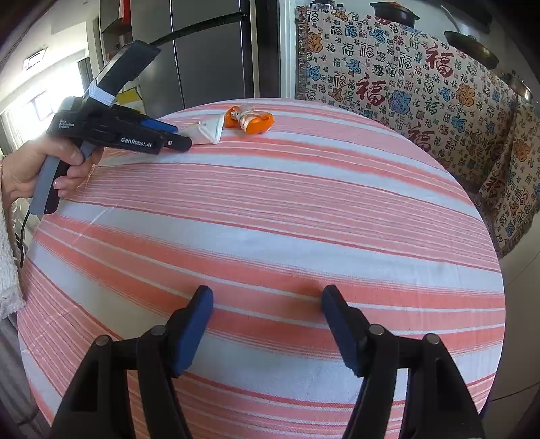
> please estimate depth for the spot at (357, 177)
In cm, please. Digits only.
20.6
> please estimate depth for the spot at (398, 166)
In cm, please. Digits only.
23.2
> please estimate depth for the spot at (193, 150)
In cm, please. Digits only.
24.1
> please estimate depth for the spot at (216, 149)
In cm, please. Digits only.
24.0
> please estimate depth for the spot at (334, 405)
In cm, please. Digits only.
8.1
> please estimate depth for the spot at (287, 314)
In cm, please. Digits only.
11.9
